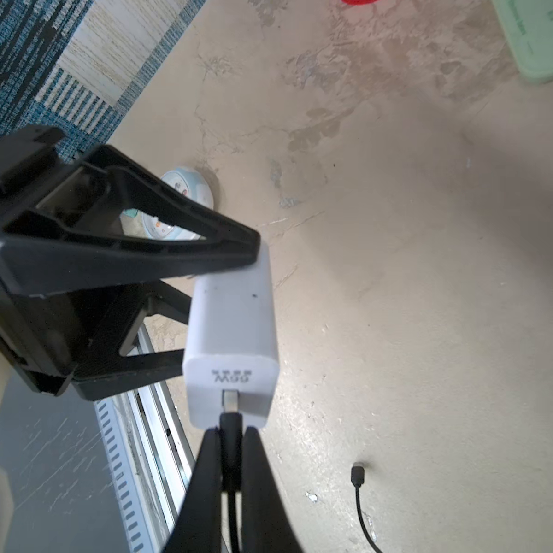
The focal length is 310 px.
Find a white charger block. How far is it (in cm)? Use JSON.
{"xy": [232, 360], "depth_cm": 9.0}
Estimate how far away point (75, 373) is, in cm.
13.4
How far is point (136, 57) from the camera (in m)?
0.563
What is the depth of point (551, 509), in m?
0.200
